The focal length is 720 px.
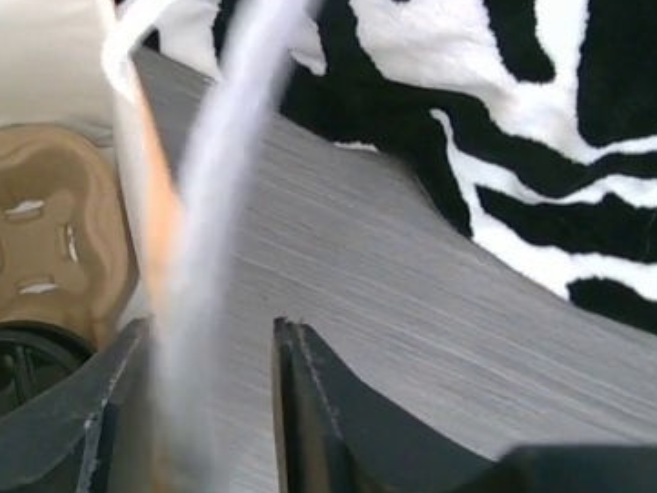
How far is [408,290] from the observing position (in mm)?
419

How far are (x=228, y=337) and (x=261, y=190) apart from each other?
0.085 metres

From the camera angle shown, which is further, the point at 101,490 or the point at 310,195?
the point at 310,195

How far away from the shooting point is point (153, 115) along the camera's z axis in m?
0.396

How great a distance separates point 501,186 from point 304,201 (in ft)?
0.377

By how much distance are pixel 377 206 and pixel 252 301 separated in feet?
0.302

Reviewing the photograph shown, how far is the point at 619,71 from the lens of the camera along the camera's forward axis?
0.350m

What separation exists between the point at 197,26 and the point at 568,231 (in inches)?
9.60

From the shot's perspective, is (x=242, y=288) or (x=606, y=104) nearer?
(x=606, y=104)

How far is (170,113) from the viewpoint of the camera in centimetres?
39.9

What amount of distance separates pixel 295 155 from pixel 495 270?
0.135m

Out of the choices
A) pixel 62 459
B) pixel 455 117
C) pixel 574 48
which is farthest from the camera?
pixel 455 117

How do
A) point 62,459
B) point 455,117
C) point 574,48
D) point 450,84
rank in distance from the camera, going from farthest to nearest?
point 455,117
point 450,84
point 574,48
point 62,459

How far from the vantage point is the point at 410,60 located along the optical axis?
0.358 m

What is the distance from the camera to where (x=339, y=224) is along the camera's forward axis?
415 mm

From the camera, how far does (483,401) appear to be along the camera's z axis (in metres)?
0.421

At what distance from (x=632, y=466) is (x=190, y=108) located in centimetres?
38.9

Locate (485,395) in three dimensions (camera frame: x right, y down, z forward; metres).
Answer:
(0.088, 0.085, 0.422)

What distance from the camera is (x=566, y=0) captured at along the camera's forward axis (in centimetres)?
32.4

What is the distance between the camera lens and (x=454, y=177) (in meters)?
0.421

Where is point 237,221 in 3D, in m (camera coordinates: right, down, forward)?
(-0.052, -0.014, 0.401)

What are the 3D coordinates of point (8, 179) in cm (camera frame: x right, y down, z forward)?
(-16.3, -3.4, 34.4)

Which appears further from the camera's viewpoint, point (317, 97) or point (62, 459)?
point (317, 97)
